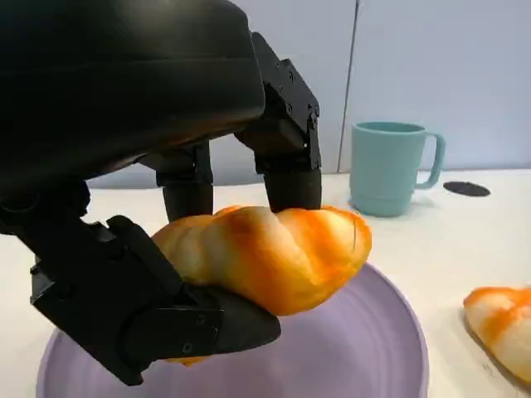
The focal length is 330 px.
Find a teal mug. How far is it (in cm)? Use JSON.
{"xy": [387, 148], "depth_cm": 32.1}
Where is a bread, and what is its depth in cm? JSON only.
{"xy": [499, 311], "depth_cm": 18.6}
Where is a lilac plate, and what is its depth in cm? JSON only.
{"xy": [358, 346], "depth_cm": 18.6}
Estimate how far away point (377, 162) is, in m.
0.33
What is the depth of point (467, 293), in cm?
23.8
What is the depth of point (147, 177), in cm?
45.0
